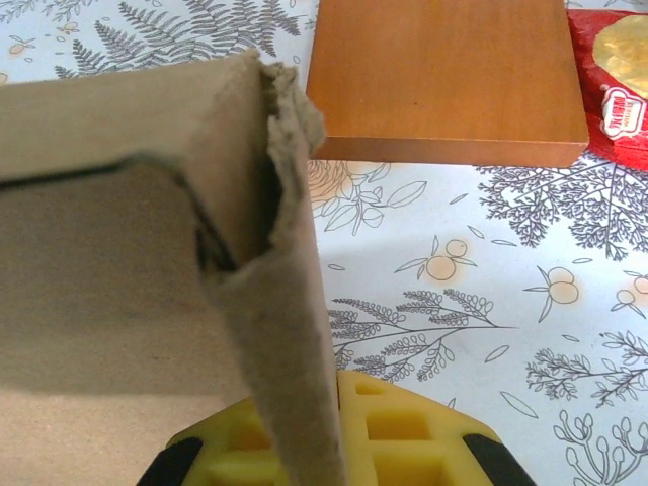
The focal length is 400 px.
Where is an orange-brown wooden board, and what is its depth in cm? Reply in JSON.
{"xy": [453, 81], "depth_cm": 17.6}
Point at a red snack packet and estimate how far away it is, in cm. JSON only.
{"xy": [609, 37], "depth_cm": 17.7}
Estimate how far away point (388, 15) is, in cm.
19.5
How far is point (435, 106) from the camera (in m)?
0.172
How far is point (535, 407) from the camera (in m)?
0.140
